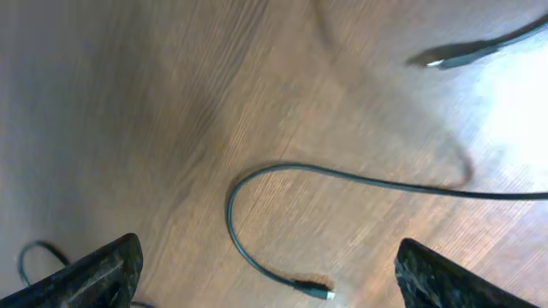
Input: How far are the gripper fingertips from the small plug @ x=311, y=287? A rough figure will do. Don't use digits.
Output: Twenty-six centimetres
